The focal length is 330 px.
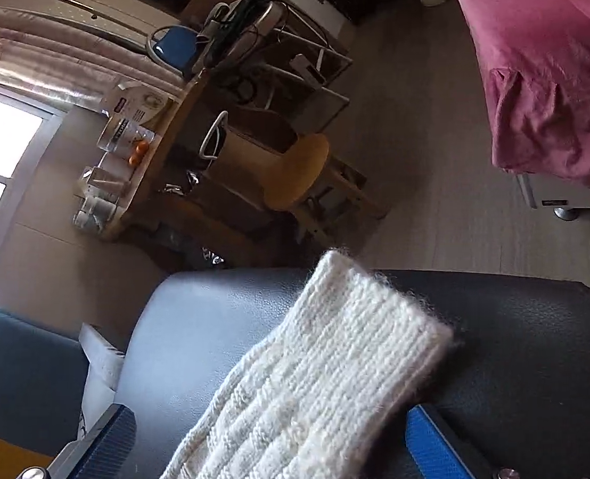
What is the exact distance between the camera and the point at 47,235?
3.369 feet

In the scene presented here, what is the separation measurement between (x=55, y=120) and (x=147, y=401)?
1.422 metres

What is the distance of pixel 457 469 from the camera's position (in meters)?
0.064

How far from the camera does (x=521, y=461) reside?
7.0 centimetres

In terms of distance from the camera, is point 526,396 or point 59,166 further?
point 59,166

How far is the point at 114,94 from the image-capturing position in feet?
3.325

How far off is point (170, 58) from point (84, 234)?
89.0 centimetres

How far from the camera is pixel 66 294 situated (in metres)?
1.028

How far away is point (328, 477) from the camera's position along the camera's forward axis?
4.49 inches

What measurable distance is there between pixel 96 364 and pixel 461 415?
0.665 metres

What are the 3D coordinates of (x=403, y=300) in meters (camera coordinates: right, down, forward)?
(0.049, 0.026, 0.138)

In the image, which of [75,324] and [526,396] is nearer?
[526,396]

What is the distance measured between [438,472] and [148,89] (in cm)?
137.7

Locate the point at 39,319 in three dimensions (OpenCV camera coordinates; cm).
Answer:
(-96.9, 25.7, 94.2)

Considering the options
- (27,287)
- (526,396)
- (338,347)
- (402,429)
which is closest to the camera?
(526,396)

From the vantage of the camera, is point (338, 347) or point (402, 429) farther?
point (338, 347)

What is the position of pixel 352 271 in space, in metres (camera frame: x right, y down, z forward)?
(0.030, 0.016, 0.170)

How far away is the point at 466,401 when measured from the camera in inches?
3.86

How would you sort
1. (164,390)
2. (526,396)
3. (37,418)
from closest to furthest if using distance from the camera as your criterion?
(526,396) → (164,390) → (37,418)

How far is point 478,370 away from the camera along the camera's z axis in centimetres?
10.1

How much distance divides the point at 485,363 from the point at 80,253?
134.4cm

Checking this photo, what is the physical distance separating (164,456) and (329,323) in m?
0.198

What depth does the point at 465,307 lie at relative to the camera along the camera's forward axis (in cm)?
11.9
